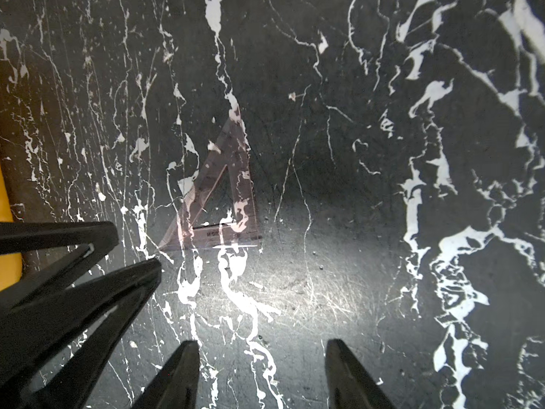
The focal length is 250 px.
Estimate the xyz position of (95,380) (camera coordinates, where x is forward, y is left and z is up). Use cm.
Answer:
(10.5, 7.9, -7.3)

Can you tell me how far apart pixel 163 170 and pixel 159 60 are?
7.0 cm

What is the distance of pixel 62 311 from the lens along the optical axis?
0.255ft

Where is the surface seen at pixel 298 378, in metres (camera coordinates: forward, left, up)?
(0.176, -0.018, -0.118)

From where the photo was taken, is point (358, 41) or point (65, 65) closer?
point (358, 41)

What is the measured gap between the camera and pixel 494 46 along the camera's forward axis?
12.7 cm

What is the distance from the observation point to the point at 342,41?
142 mm

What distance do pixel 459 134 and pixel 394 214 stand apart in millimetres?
50

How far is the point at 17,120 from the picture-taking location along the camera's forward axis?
20.8 centimetres

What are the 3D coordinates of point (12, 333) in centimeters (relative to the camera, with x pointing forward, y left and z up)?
(6.7, 7.5, -3.5)

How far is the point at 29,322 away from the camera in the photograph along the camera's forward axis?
0.233 feet

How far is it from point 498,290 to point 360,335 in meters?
0.08

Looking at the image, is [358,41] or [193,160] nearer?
[358,41]

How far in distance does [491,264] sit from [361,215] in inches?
2.82

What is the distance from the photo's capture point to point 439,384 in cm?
15.3

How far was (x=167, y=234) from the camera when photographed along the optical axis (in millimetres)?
187

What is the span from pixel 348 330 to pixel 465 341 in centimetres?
6.5

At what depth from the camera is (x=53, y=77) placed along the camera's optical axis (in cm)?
19.4

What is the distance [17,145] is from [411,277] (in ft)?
1.08

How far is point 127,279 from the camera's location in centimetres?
10.5

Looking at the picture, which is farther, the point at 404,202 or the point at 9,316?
the point at 404,202

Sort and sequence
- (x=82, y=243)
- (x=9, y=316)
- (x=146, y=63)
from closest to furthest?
(x=9, y=316) < (x=82, y=243) < (x=146, y=63)

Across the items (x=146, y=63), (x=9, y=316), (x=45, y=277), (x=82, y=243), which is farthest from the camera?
(x=146, y=63)
